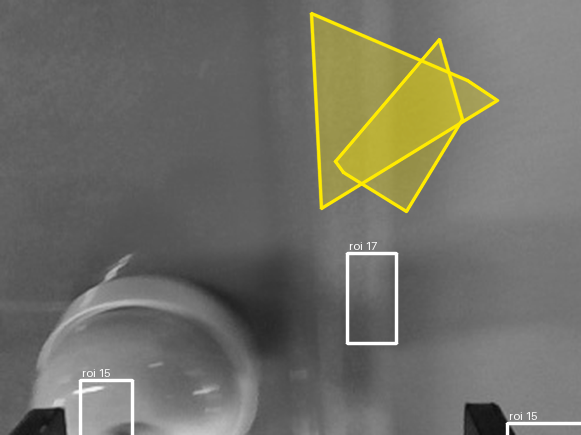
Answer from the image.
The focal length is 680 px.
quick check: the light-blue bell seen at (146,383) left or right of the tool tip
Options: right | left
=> left
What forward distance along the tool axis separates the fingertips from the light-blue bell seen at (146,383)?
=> 9 millimeters
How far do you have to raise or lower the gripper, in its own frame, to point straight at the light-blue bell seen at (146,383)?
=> 5 millimeters up
